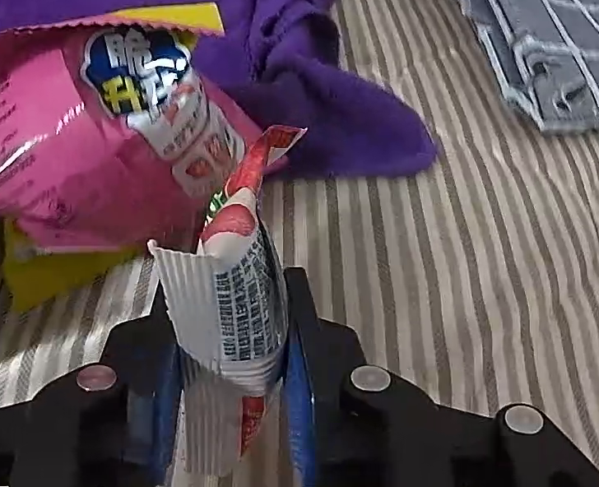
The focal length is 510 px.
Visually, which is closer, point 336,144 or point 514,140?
point 336,144

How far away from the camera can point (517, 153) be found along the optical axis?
0.671 feet

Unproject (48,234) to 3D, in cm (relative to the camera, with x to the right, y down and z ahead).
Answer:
(-6.8, -0.1, 12.7)

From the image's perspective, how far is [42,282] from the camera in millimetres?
151

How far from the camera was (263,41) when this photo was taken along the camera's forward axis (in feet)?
0.604

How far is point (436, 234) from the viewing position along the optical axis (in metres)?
0.179

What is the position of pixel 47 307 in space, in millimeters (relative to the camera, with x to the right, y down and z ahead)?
(-81, 24, 152)

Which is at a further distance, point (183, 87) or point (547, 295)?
point (547, 295)

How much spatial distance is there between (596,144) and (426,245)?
0.367ft

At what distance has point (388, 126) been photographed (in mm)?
187

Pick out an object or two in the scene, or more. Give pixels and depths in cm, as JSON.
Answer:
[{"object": "pink chip bag", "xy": [75, 138], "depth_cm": 10.7}, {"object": "bed", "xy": [593, 294], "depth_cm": 16.7}, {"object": "white snack packet", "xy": [234, 317], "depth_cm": 9.2}]

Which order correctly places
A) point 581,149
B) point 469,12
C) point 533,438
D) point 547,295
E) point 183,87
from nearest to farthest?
1. point 533,438
2. point 183,87
3. point 547,295
4. point 581,149
5. point 469,12

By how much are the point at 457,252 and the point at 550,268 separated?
37mm

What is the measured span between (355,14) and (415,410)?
245mm

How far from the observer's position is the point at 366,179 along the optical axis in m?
0.191

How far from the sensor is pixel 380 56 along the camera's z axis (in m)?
0.242

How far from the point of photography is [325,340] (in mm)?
95

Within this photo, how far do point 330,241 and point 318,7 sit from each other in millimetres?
98
